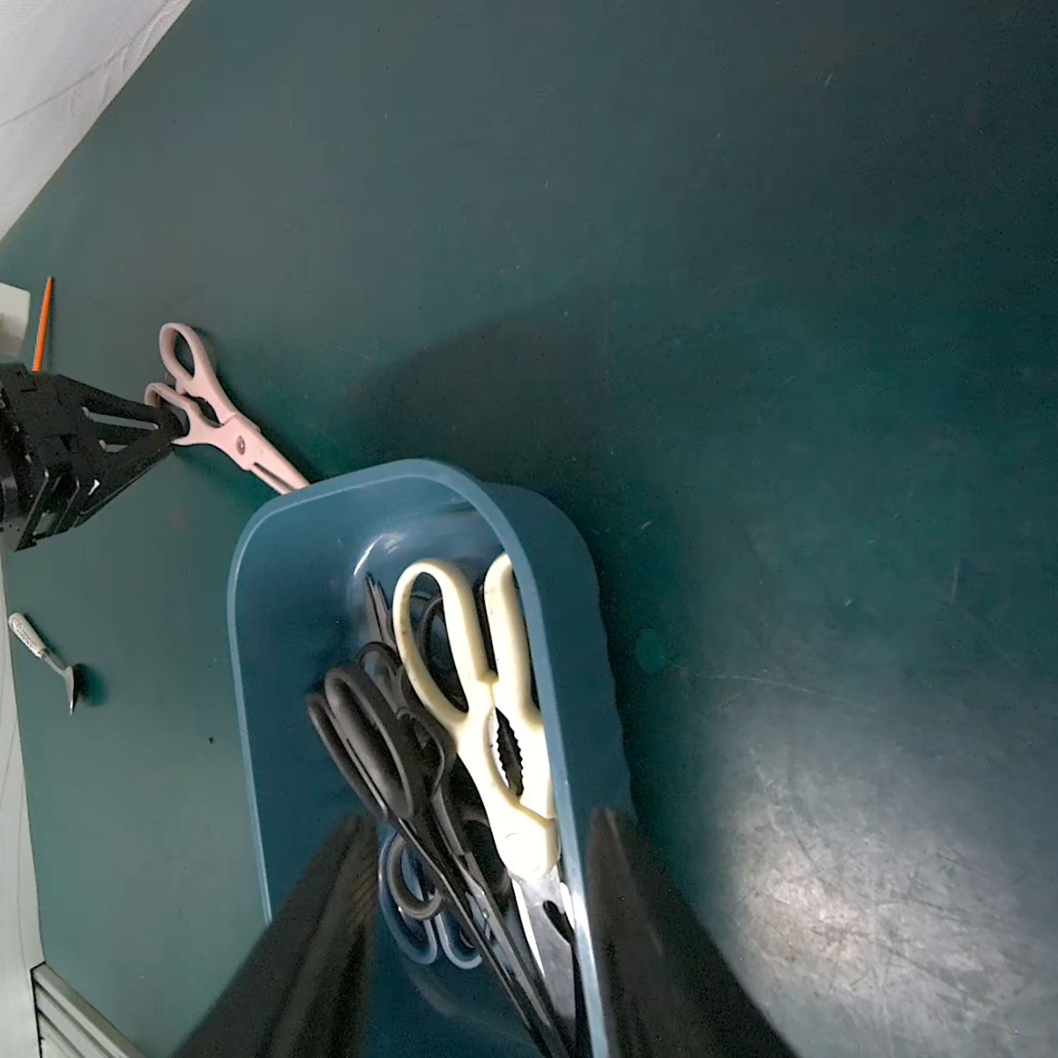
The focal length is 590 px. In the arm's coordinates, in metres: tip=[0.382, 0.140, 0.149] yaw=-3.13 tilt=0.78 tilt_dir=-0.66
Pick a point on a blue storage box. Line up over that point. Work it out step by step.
Blue storage box: at (286, 644)
Where the gripper would land: (459, 858)
Offset right in the image ≈ -0.178 m
Offset up in the image ≈ -0.007 m, after correcting for the viewing angle (in raw pixels, the point is above the landing spot)
Image right, in the arm's axes = (cos(yaw), sin(yaw)) = (cos(-3.13), sin(-3.13)) = (-1.000, -0.012)
Image up, in the arm's axes = (-sin(yaw), cos(yaw)) = (0.012, -1.000)
Move = offset right * image right + offset up * image up = -0.178 * (-1.000, -0.012) + (-0.007) * (0.012, -1.000) = (0.178, 0.009) m
Target = tip + move = (0.382, 0.140) + (0.178, 0.009) = (0.560, 0.149) m
Length of the move = sqrt(0.178^2 + 0.009^2) = 0.178 m
Lined up to begin with (within 0.02 m)? 0.178 >= 0.02, so no
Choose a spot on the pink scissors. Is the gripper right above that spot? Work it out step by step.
Pink scissors: at (233, 435)
Where the gripper would land: (459, 858)
Offset right in the image ≈ -0.266 m
Offset up in the image ≈ 0.094 m
Image right, in the arm's axes = (cos(yaw), sin(yaw)) = (cos(-3.13), sin(-3.13)) = (-1.000, -0.012)
Image up, in the arm's axes = (-sin(yaw), cos(yaw)) = (0.012, -1.000)
Move = offset right * image right + offset up * image up = -0.266 * (-1.000, -0.012) + 0.094 * (0.012, -1.000) = (0.267, -0.091) m
Target = tip + move = (0.382, 0.140) + (0.267, -0.091) = (0.649, 0.049) m
Length of the move = sqrt(0.267^2 + (-0.091)^2) = 0.282 m
Lined up (within 0.02 m)? 0.282 >= 0.02, so no
